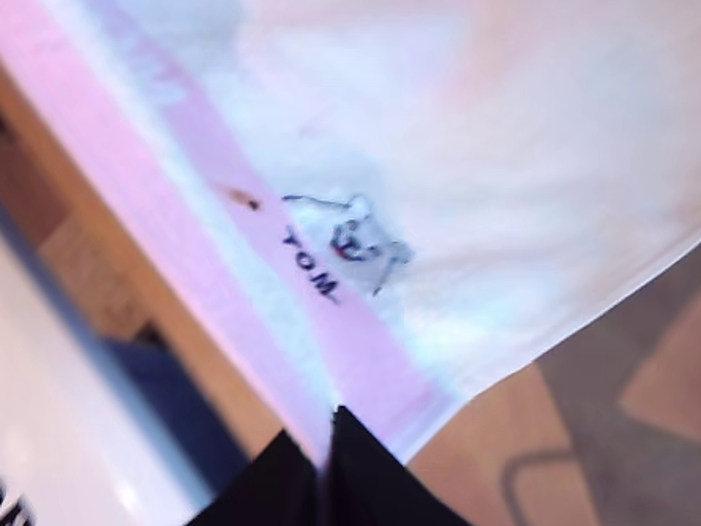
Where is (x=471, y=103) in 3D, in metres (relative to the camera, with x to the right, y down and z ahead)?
(0.044, -0.058, 0.264)

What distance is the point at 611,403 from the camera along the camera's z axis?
0.800ft

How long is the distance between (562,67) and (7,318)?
0.251 m

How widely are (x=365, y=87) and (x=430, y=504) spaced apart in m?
0.203

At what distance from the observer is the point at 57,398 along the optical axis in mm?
299

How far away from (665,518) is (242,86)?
0.210 meters

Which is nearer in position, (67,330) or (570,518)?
(570,518)

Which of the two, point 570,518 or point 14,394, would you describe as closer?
point 570,518

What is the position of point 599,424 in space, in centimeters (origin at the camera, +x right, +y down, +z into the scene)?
(8.3, 5.4, 24.4)

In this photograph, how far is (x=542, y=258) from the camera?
254 mm

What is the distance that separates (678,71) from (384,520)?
217mm

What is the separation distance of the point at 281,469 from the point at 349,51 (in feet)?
0.671

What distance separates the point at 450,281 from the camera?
0.846ft

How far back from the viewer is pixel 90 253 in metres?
0.307

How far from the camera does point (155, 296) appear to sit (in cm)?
29.5

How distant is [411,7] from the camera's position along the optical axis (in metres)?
0.273

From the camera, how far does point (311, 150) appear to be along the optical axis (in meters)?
0.270

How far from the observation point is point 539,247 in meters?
0.255

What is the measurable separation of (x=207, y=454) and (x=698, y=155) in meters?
0.209

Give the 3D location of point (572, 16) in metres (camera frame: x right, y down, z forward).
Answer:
(0.078, -0.087, 0.259)
